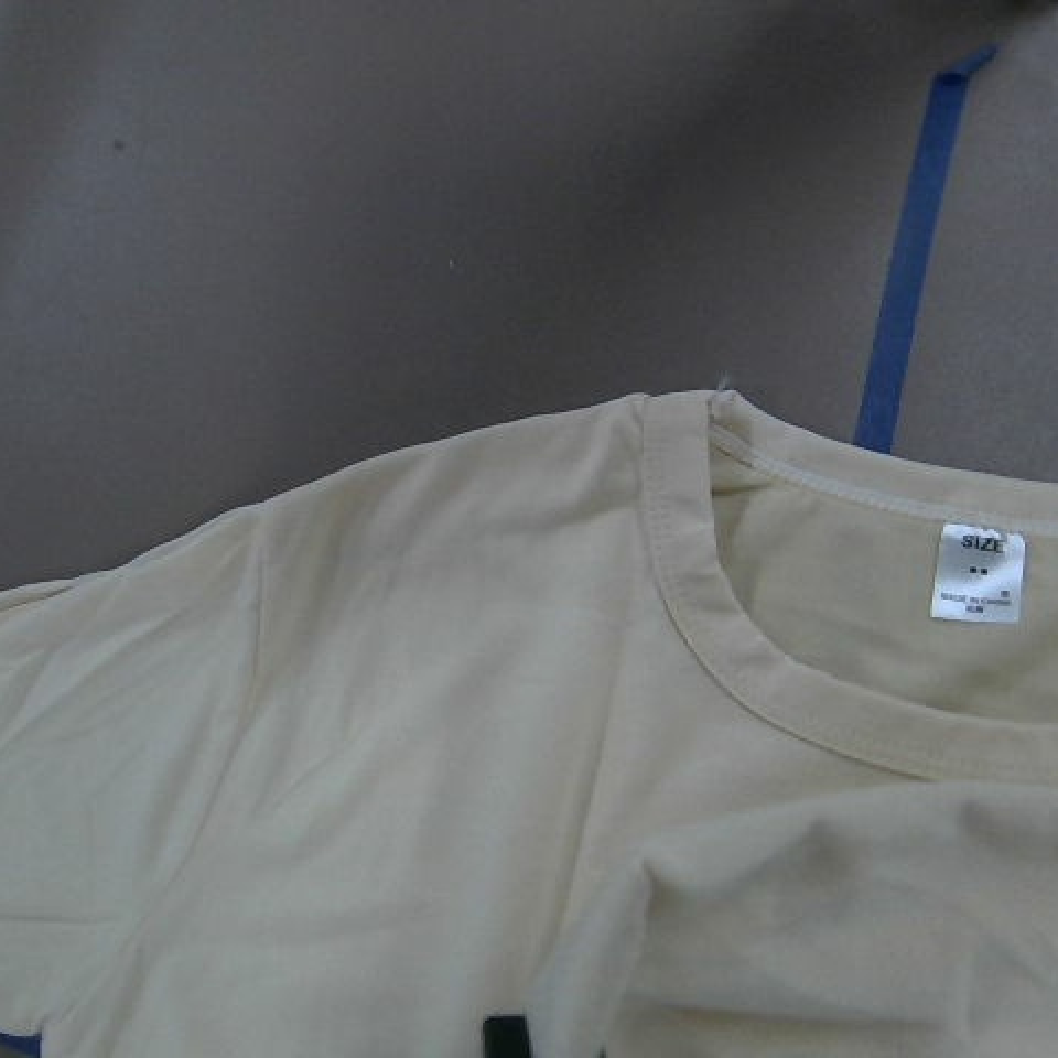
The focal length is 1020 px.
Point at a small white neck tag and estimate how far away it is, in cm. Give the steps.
Position in the image: (981, 560)
Edges: (974, 620), (985, 528)
Size in pixels = sqrt((985 - 974)^2 + (620 - 528)^2) = 93 px
Physical size ≈ 2.5 cm
Distance = focal length * physical size / size in pixels = 1020 * 2.5 / 93 = 27.4 cm
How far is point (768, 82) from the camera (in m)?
0.33
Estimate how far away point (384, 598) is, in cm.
30.2
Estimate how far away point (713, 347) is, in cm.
30.4
